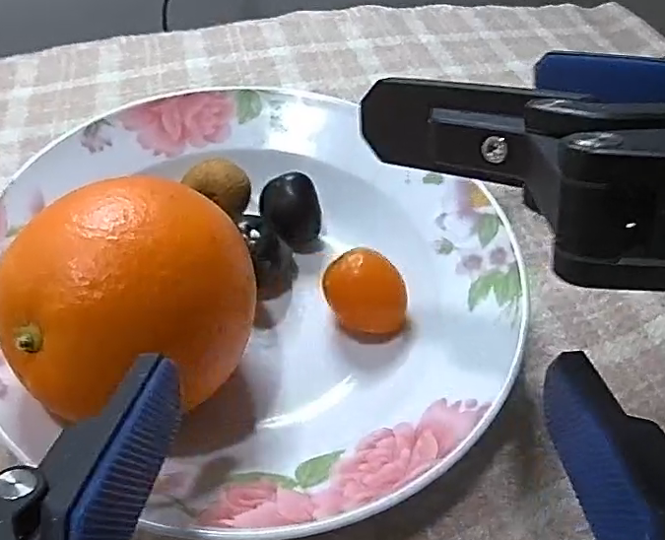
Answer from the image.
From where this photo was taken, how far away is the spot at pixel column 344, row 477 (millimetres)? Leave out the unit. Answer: 143
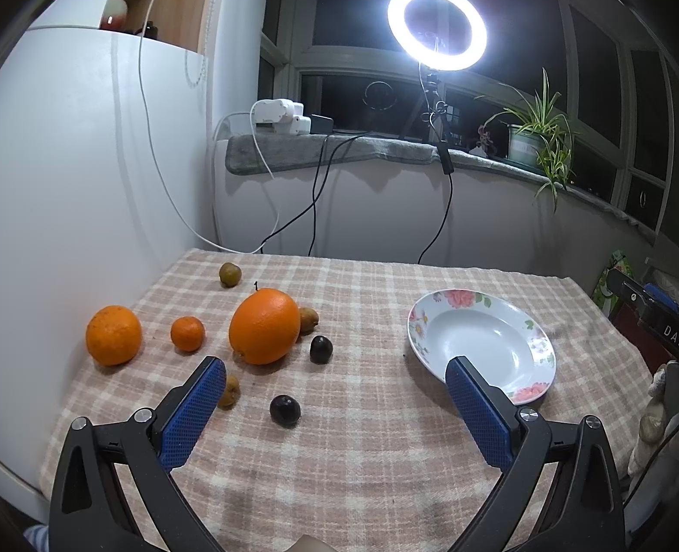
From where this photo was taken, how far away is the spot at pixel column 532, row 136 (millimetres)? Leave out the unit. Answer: 460
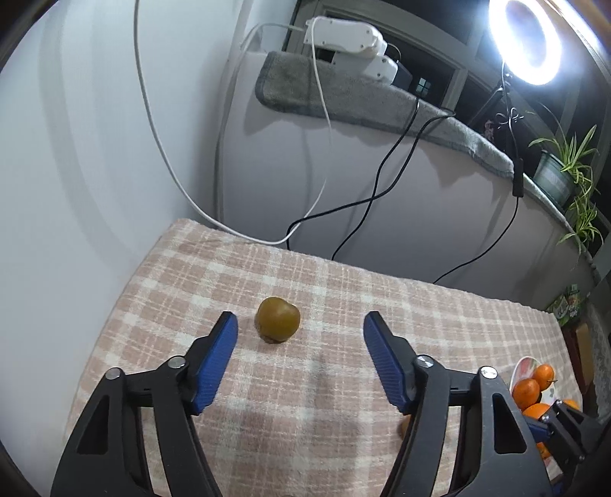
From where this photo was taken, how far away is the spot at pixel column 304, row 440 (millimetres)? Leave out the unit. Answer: 122
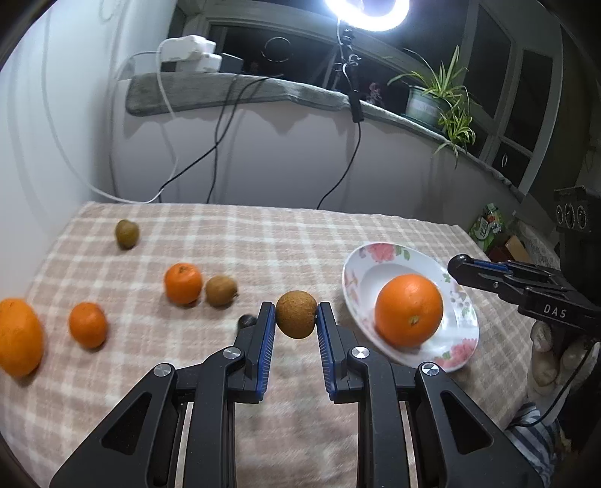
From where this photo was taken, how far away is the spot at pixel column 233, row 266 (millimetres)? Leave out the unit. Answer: 237
